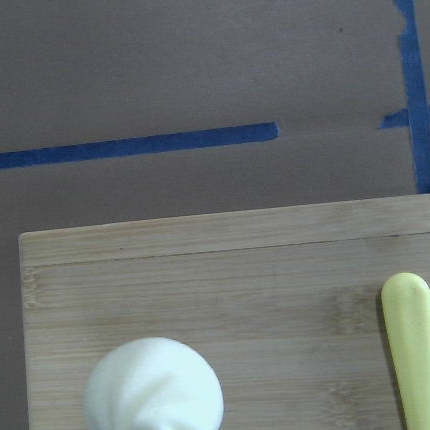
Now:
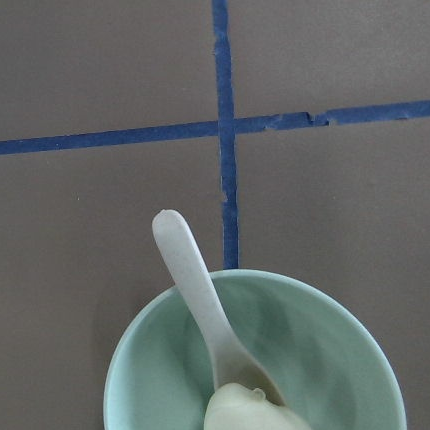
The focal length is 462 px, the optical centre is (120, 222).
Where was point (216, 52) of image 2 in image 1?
out of view
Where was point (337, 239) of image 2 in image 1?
out of view
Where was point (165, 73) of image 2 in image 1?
out of view
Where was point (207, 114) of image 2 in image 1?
out of view
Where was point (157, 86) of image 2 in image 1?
out of view
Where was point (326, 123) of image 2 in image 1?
out of view
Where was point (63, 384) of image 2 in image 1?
out of view
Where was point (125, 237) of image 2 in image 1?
out of view
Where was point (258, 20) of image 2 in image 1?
out of view
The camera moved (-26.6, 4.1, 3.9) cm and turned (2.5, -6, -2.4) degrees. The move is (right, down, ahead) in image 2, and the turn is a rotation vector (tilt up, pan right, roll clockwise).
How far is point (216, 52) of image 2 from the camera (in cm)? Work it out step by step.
In image 1: out of view, so can't triangulate
Depth by eye ≈ 29.9 cm
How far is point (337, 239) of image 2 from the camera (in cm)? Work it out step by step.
In image 1: out of view, so can't triangulate
Depth by eye ≈ 26.8 cm
